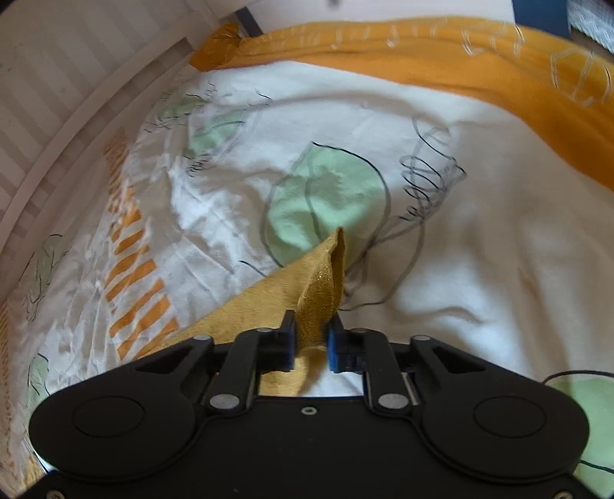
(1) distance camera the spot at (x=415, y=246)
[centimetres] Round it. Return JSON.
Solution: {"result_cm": 17}
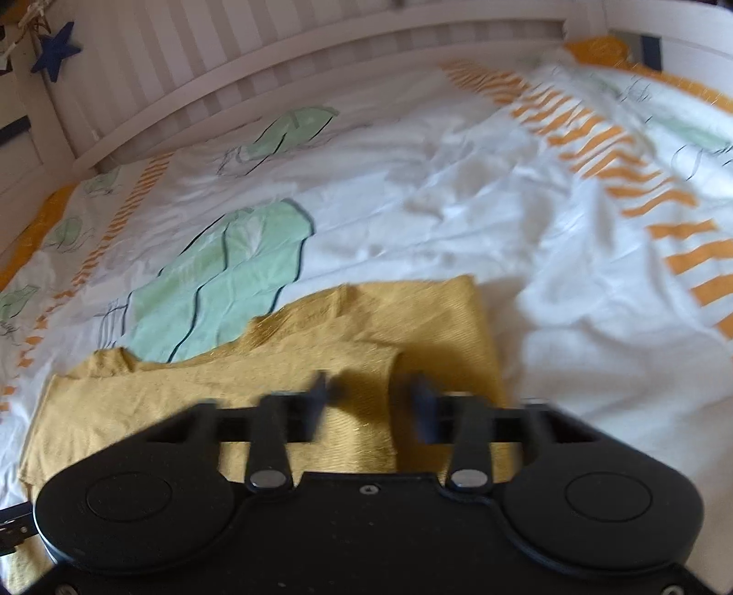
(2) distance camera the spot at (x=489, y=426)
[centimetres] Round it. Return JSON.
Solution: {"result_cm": 8}
